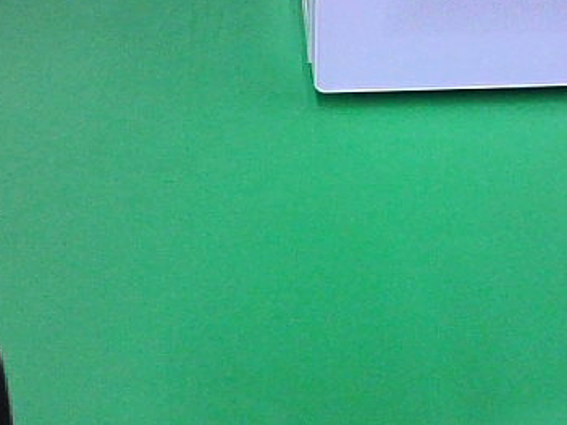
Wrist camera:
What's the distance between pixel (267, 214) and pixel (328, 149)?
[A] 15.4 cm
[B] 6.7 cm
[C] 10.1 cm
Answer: B
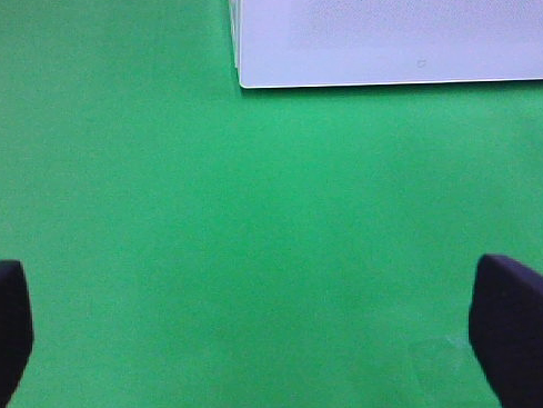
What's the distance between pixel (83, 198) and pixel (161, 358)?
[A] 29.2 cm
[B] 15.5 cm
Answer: B
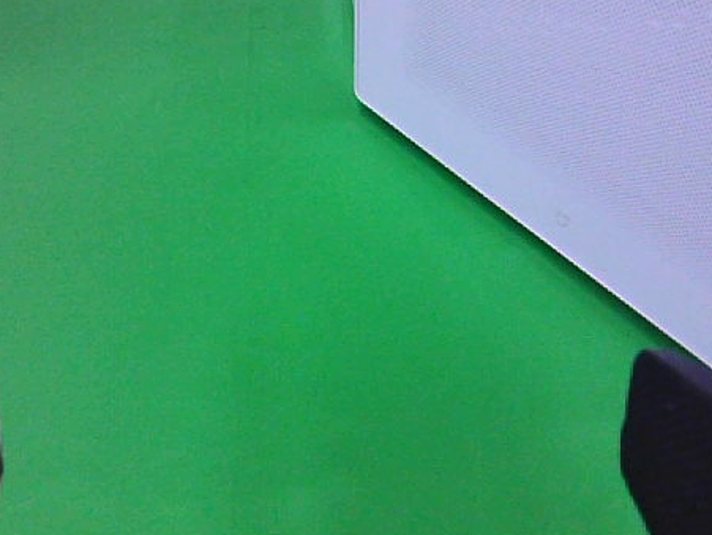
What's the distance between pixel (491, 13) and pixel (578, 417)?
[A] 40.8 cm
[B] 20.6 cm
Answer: B
